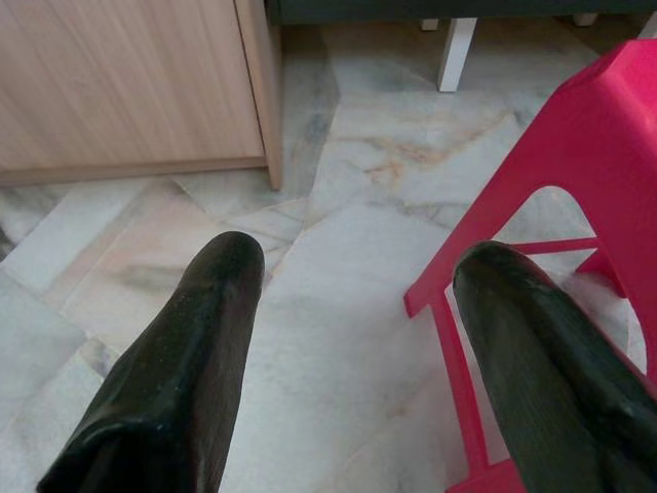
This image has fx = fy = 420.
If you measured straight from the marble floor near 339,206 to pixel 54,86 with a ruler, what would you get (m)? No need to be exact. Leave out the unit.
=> 0.45
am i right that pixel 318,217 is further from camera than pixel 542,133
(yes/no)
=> Yes.
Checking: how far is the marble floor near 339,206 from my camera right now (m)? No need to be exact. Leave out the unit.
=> 0.74
